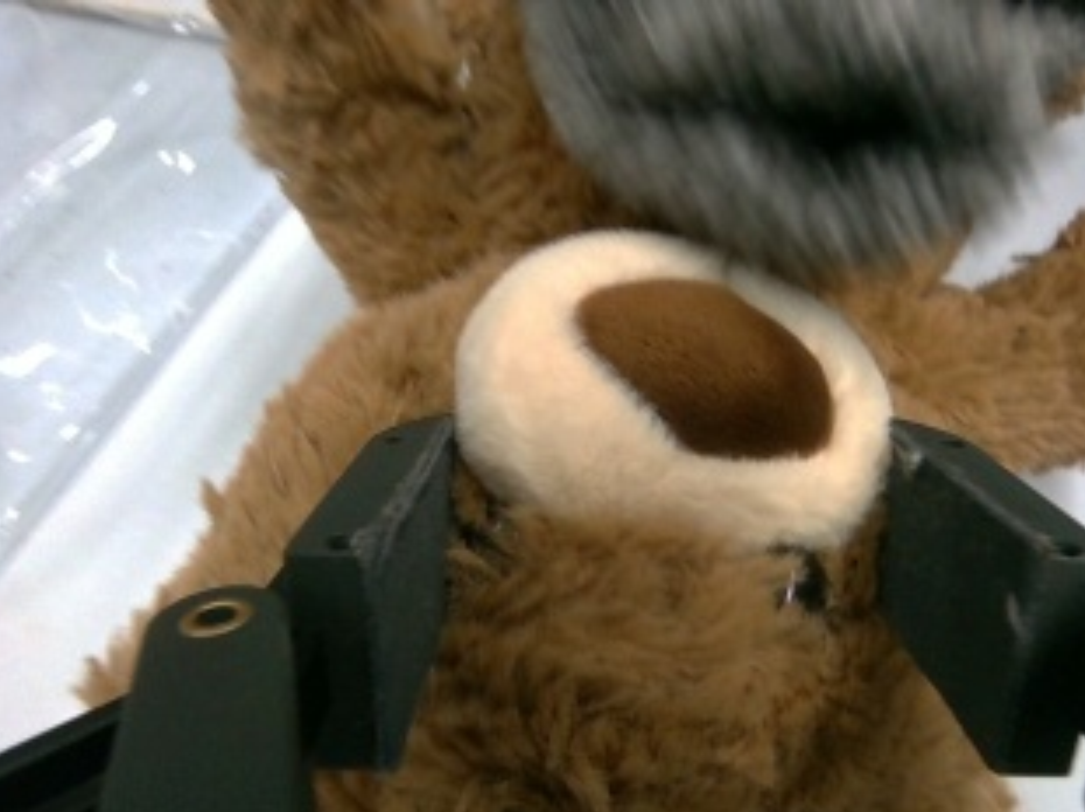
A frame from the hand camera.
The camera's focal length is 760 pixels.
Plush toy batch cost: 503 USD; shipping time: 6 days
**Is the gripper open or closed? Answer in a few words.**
Open, with jaws apart

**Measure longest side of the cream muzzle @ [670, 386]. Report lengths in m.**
0.055 m.

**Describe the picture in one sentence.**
A black two-jaw gripper is over the face of a brown plush bear with a cream muzzle and brown nose, with blurry grey fur nearby and clear plastic on a white surface to the left.

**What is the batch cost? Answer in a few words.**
503 USD

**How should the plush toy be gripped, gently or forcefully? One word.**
Gently

